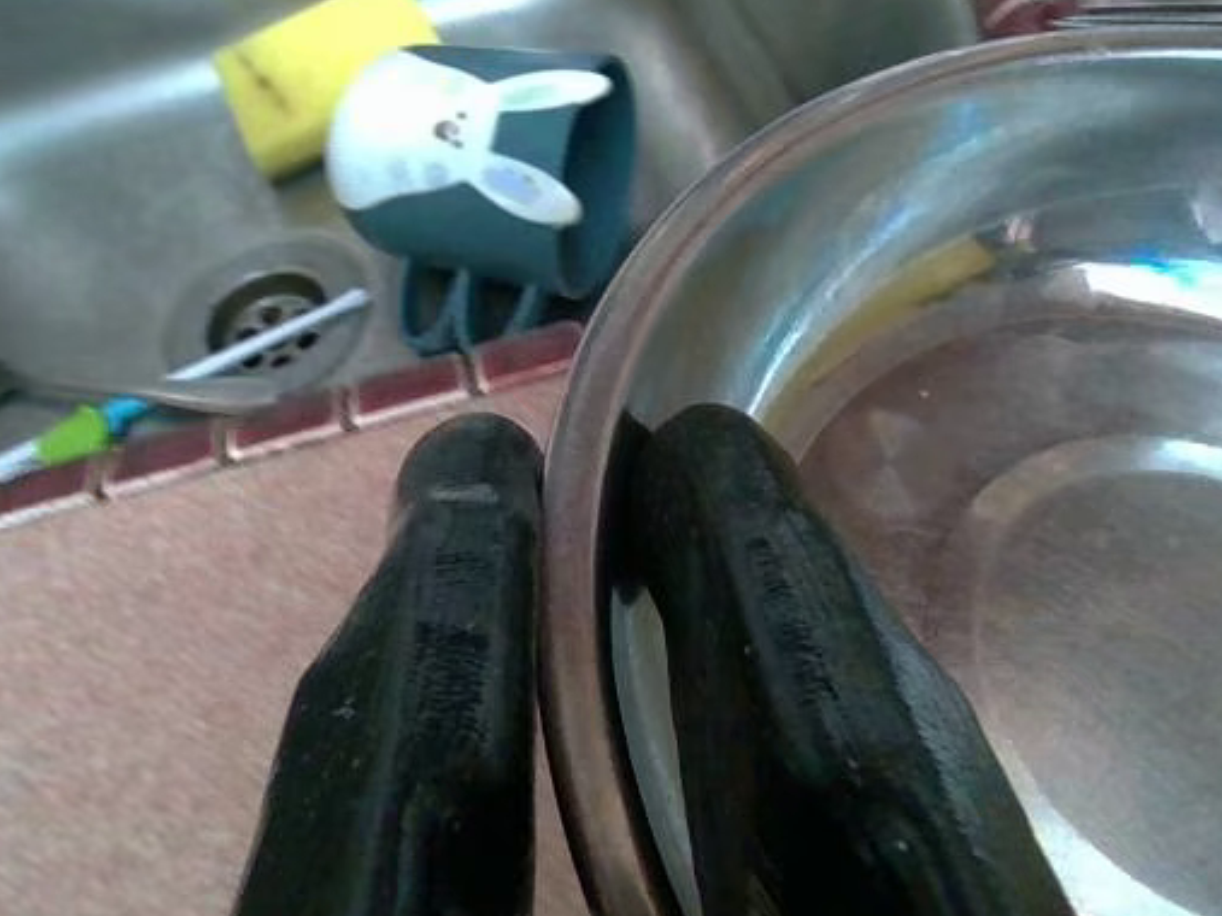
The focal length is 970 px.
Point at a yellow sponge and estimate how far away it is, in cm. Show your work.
Pixel: (285, 78)
Edge pixels: (238, 120), (430, 24)
Size in the image = sqrt((430 - 238)^2 + (120 - 24)^2) = 215 px
Real size: about 9.2 cm
Depth = focal length * real size / size in the image = 970 * 9.2 / 215 = 41.5 cm
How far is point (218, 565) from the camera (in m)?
0.139
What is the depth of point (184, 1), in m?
0.420
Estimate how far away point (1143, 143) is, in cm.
13.3
